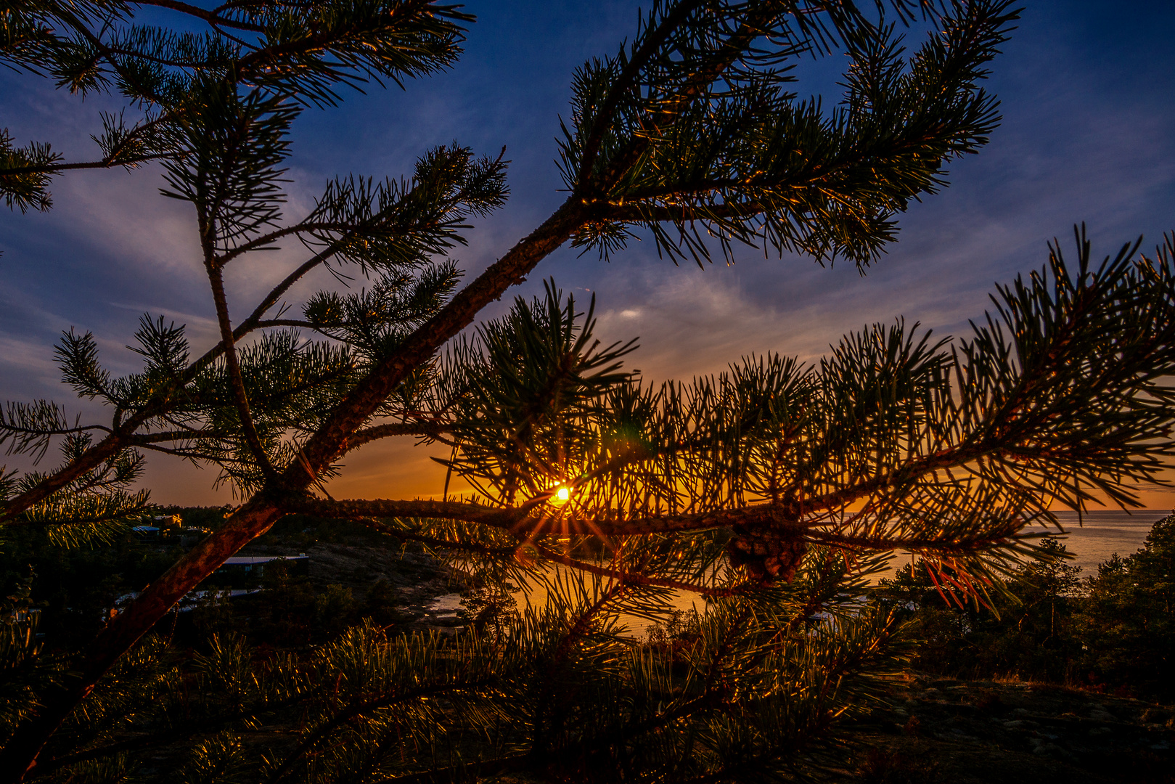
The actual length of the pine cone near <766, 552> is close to 1.8 inches.
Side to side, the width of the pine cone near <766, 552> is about 1.3 inches.
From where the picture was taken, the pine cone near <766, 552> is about 12.3 inches away.
